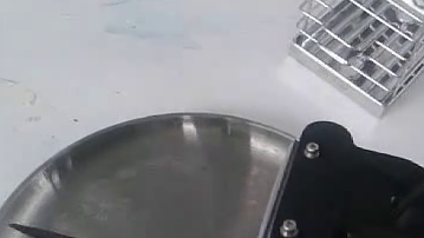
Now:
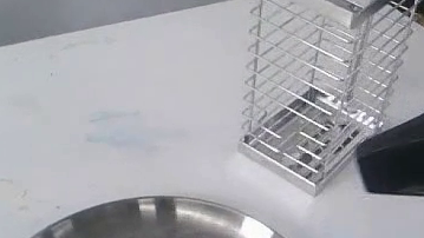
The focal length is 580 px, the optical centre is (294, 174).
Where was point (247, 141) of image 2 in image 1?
[299, 42]
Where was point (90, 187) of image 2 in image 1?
[113, 95]
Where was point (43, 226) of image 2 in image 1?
[60, 146]
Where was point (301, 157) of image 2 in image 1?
[363, 66]
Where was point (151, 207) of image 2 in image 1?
[190, 127]
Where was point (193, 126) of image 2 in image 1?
[233, 18]
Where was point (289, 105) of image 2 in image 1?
out of view
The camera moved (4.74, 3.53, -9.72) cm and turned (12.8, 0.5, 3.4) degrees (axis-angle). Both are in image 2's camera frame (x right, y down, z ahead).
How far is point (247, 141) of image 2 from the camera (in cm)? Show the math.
Same point in image 1: (299, 42)
Lens distortion: small
Corrected for the turn = (299, 42) rotated by (-12.8, -0.5, -3.4) degrees = (290, 174)
Parallax in x = 290 - 247 = 43 px
Pixels from centre = 290 - 294 = -4 px
Depth = (focal length × move right - pixels from centre × move ahead) / parallax = (580 × 4.74 - (-4) × (-9.72)) / 43 = (2749.2 - 38.88) / 43 = 2710.32 / 43 = 63.0 cm
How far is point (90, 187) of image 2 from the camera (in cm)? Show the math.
Same point in image 1: (113, 95)
Lens distortion: small
Corrected for the turn = (113, 95) rotated by (-12.8, -0.5, -3.4) degrees = (108, 236)
Parallax in y = 236 - 187 = 49 px
Pixels from centre = 236 - 174 = 62 px
Depth = (focal length × move down - pixels from centre × move ahead) / parallax = (580 × 3.53 - 62 × (-9.72)) / 49 = (2047.4 - (-602.64)) / 49 = 2650.04 / 49 = 54.1 cm
